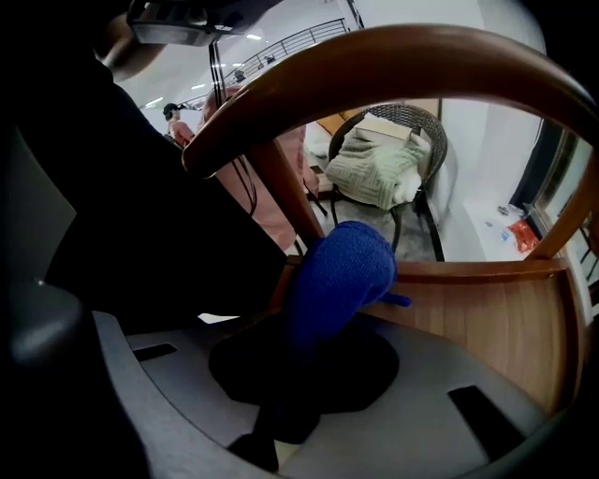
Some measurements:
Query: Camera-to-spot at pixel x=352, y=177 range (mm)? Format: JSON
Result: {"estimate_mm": 490}
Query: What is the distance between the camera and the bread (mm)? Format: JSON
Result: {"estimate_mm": null}
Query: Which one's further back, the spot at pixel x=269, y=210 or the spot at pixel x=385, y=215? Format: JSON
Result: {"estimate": "spot at pixel x=385, y=215"}
